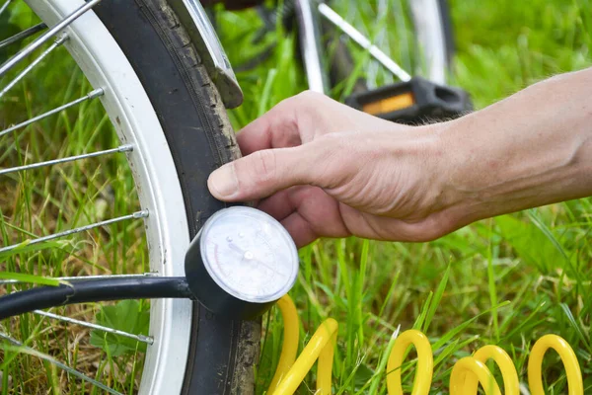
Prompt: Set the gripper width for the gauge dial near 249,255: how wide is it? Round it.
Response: 6 cm

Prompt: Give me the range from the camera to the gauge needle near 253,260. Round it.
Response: 62 cm

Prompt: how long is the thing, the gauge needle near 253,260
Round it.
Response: 4 cm

